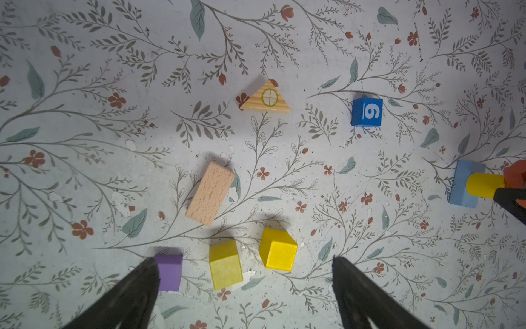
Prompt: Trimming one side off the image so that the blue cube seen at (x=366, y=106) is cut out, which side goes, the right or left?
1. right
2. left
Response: 1

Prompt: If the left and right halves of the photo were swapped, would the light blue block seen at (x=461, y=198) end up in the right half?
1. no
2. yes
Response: 1

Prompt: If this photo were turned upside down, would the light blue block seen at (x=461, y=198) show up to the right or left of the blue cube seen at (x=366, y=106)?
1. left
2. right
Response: 1

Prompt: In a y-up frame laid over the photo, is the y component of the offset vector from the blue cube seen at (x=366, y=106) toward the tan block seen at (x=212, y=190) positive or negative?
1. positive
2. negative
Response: 2

